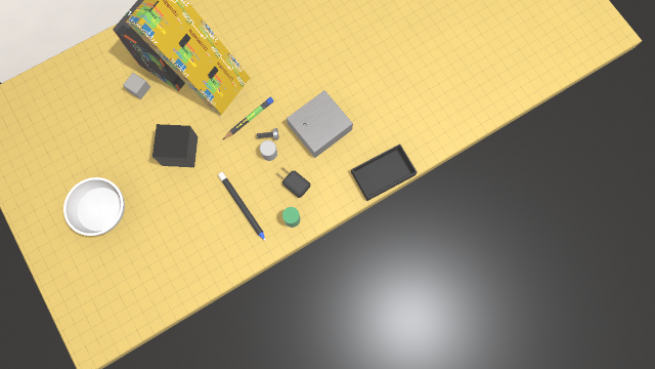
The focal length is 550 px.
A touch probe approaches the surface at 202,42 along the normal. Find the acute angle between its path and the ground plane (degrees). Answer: 29 degrees.
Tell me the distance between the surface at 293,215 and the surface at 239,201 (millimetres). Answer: 97 mm.
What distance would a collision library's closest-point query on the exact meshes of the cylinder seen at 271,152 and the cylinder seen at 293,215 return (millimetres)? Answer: 92 mm.
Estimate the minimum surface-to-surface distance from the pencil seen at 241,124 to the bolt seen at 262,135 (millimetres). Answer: 26 mm.
